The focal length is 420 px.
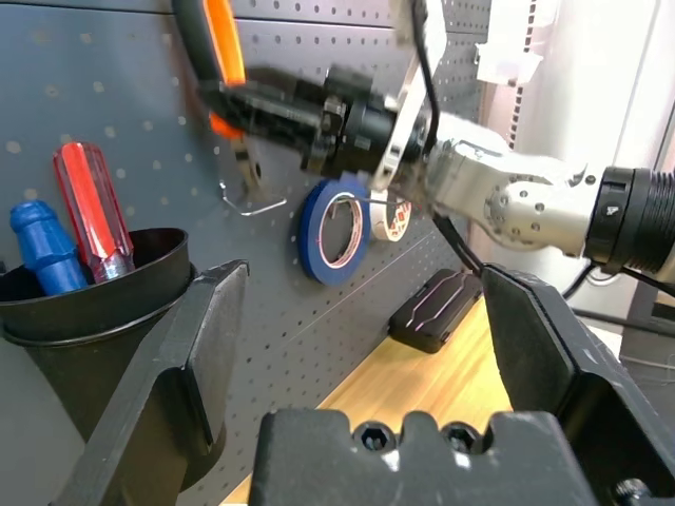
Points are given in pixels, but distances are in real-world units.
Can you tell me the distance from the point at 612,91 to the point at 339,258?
696 millimetres

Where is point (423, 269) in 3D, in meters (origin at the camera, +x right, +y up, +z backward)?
(0.145, -0.026, -0.687)

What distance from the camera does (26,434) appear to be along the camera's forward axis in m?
0.245

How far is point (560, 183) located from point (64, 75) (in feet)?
0.938

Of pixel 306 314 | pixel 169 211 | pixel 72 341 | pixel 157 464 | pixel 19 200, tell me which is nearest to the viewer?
pixel 157 464

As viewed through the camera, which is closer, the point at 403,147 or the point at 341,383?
the point at 403,147

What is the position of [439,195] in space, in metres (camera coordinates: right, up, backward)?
(0.071, 0.040, -0.285)

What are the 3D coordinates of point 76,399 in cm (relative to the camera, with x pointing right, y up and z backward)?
(-11.4, -6.4, -18.1)

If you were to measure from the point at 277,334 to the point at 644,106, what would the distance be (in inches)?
32.74

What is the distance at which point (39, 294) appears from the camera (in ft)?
0.663

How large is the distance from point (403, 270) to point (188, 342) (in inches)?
21.76

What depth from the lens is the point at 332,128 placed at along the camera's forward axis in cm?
26.2

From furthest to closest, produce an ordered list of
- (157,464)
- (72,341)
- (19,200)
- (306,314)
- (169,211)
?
(306,314)
(169,211)
(19,200)
(72,341)
(157,464)

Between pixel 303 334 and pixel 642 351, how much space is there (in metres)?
1.605

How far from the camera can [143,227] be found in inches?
10.79

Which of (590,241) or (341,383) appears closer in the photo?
(590,241)

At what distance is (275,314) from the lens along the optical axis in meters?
0.406

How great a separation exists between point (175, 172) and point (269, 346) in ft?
0.650

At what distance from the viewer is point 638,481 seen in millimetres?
65

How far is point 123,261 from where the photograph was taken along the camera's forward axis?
0.216m

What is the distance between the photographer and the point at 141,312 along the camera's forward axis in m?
0.172

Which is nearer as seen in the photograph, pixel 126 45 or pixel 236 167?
pixel 126 45

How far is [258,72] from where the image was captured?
1.052 ft
